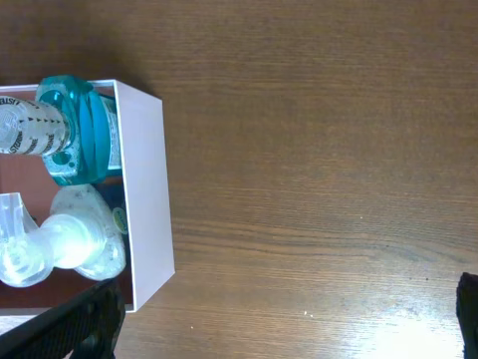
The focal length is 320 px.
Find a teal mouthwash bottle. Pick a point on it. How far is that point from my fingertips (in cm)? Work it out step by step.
Where the fingertips would meet: pixel (277, 297), depth ≈ 9.5 cm
Teal mouthwash bottle: pixel (60, 128), depth ≈ 20.0 cm
Forward = object depth − fingertip depth = 20.0 − 9.5 = 10.5 cm
Right of the fingertips ≈ -13.6 cm
Down from the fingertips ≈ -6.6 cm
Distance = √(forward² + right² + down²) = √(10.5² + (-13.6)² + (-6.6)²) = 18.4 cm
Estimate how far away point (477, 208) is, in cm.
34.1
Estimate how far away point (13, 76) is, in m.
0.350
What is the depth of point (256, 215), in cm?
35.1
